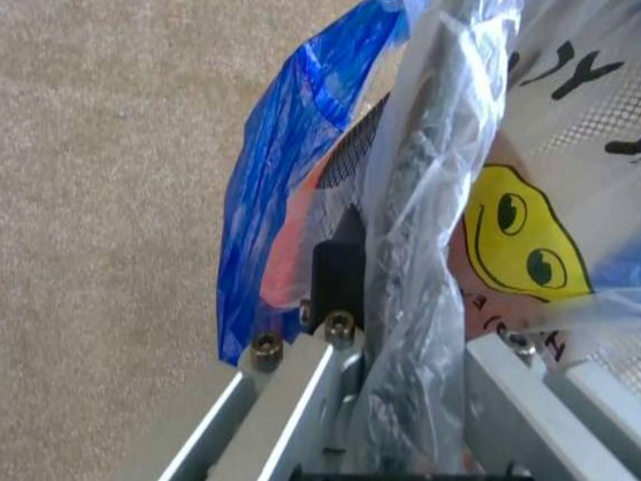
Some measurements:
Measured from the camera, the farther of pixel (x=215, y=92) and pixel (x=314, y=2) is pixel (x=314, y=2).
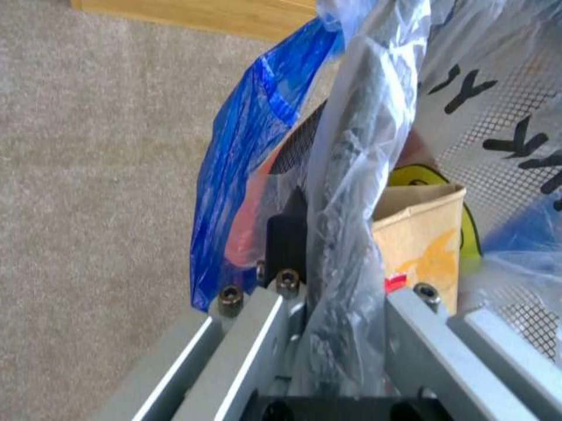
Measured from the camera, the farther of pixel (x=108, y=28) and pixel (x=242, y=124) is pixel (x=108, y=28).
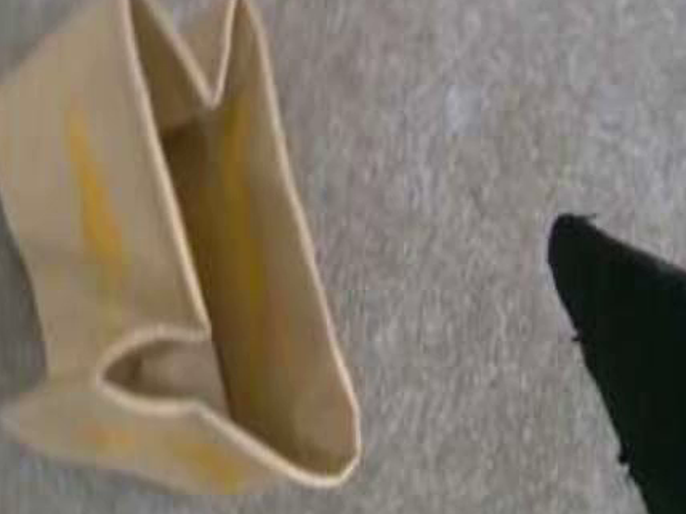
Measured from the camera, the farther of pixel (x=422, y=109) and pixel (x=55, y=340) is pixel (x=422, y=109).
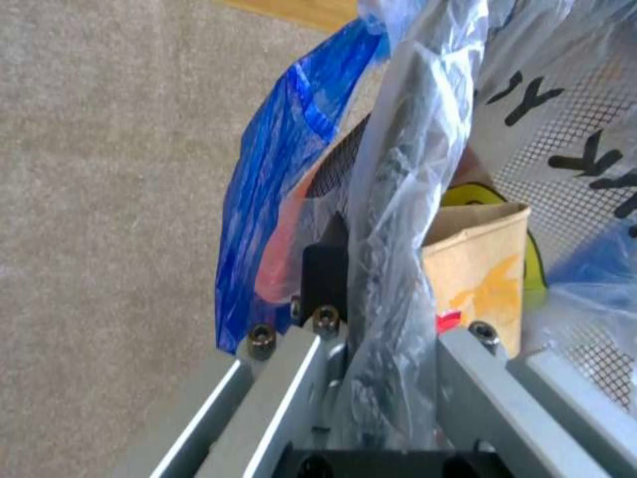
Measured from the camera, the farther of pixel (x=267, y=79) and pixel (x=42, y=246) is pixel (x=267, y=79).
